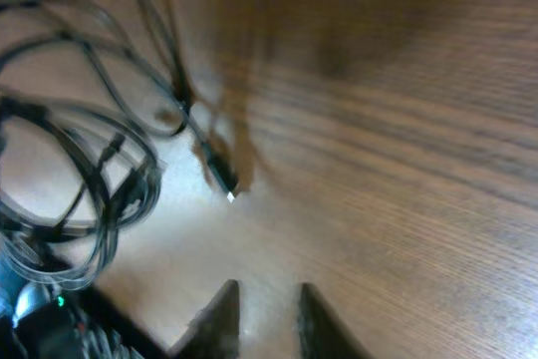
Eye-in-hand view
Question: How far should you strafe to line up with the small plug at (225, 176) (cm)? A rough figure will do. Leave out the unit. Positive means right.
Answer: -3

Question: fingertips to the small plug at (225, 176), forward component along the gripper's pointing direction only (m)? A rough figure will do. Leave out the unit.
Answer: 0.12

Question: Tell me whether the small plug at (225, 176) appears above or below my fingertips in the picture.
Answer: above

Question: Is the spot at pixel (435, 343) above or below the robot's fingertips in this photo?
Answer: below

